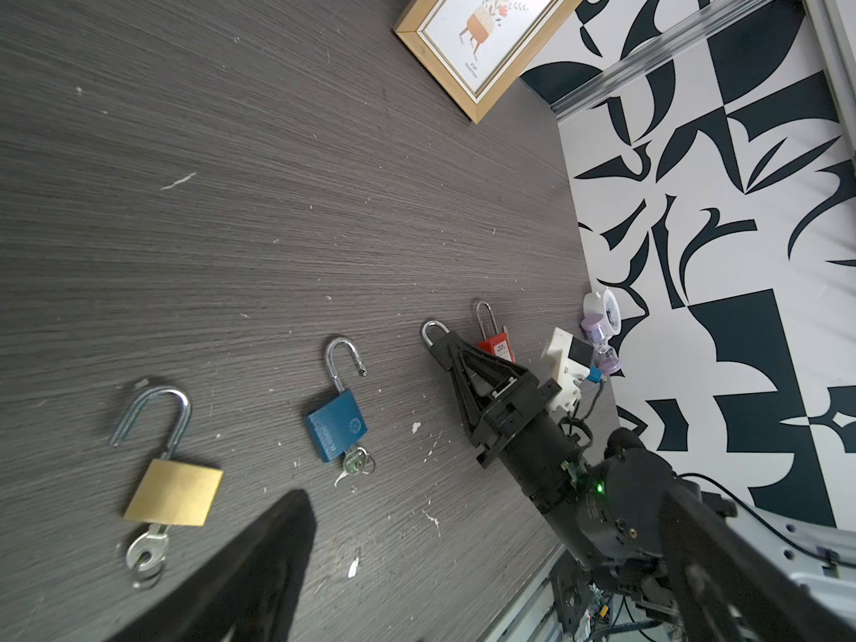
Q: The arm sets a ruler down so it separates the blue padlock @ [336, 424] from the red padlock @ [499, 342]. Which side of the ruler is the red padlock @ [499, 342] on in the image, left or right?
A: right
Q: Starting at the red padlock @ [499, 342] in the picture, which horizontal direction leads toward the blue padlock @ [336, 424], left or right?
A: left
